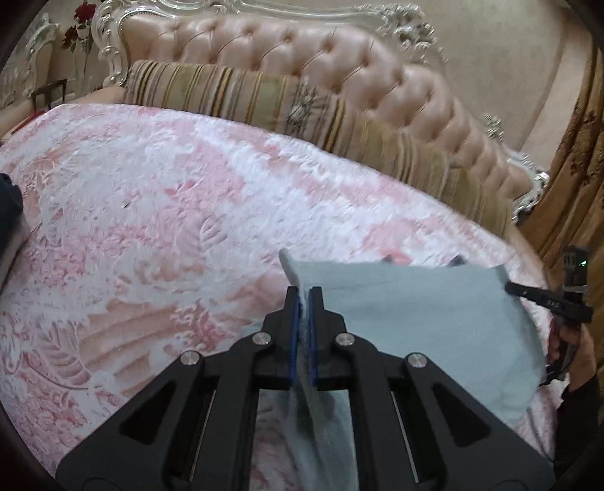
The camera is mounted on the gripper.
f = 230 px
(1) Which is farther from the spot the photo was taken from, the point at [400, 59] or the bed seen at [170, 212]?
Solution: point at [400, 59]
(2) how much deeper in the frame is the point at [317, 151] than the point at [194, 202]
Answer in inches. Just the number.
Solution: 6.7
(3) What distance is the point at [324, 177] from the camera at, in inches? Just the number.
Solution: 11.8
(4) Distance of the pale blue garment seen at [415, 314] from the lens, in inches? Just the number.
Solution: 6.9
